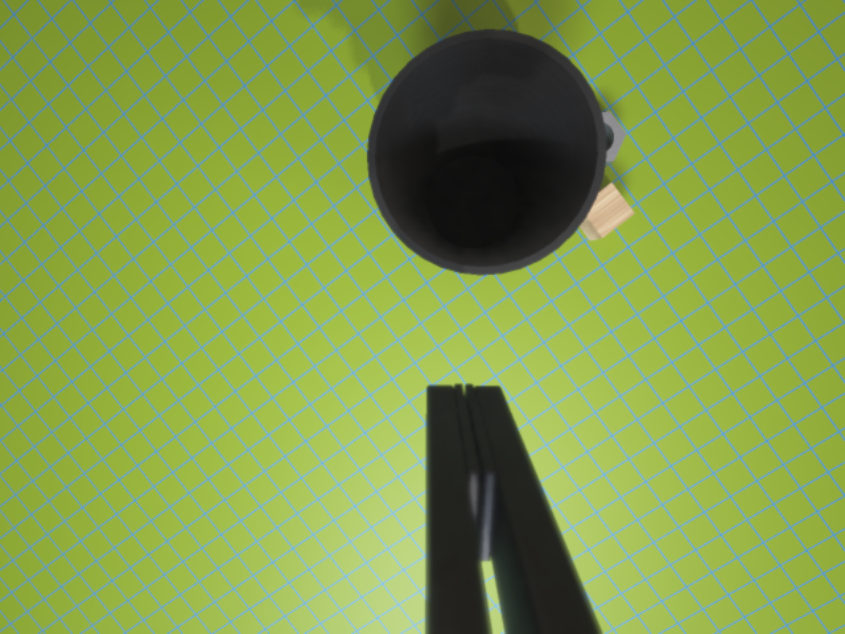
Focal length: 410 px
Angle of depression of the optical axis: 83 deg
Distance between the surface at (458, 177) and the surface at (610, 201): 83 millimeters
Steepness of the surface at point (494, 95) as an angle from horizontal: 82 deg
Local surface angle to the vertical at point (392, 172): 8 deg
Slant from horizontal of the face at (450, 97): 82 deg
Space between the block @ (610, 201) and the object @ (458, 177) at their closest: 24 millimeters
